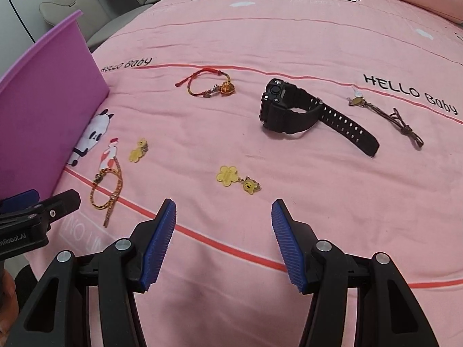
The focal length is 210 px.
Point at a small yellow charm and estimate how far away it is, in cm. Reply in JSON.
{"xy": [138, 153], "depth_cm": 24.6}
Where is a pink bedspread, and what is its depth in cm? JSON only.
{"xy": [223, 302], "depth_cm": 13.5}
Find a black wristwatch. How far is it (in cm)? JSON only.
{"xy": [282, 96], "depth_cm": 20.1}
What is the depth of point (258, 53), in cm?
32.3
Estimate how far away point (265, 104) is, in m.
0.202
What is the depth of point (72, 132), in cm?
28.5
